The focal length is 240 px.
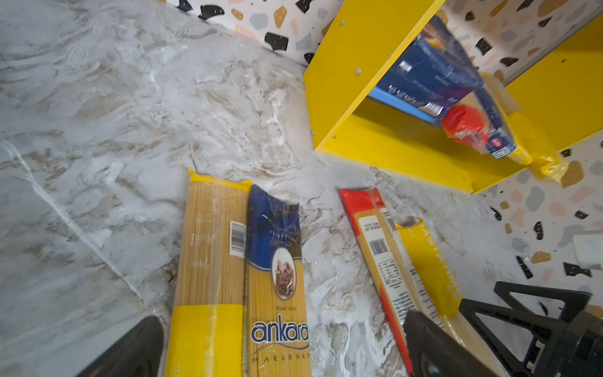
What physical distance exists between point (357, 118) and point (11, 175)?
547 mm

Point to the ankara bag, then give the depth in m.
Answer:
[277,300], 0.263 m

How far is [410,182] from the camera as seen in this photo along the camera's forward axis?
1.851ft

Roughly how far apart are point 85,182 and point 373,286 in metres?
0.395

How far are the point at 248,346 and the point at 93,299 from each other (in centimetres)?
14.9

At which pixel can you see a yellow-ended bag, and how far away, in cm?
(209,270), 24.5 cm

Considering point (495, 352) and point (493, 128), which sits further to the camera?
point (493, 128)

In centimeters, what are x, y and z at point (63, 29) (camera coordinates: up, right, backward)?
(20.7, -33.0, -32.0)

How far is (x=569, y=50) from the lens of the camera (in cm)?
56.7

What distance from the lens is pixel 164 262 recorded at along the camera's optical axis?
0.831ft

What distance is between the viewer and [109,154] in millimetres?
275

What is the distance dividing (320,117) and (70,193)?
14.72 inches

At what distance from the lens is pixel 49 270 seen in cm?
20.4

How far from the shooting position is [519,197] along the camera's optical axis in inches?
28.00

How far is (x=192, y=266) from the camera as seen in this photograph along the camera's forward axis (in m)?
0.241

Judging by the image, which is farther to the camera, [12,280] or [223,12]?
[223,12]

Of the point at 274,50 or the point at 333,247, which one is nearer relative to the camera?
the point at 333,247

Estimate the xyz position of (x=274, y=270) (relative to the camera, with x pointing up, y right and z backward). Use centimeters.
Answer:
(-8.7, -3.1, -27.5)

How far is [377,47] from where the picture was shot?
34.6cm
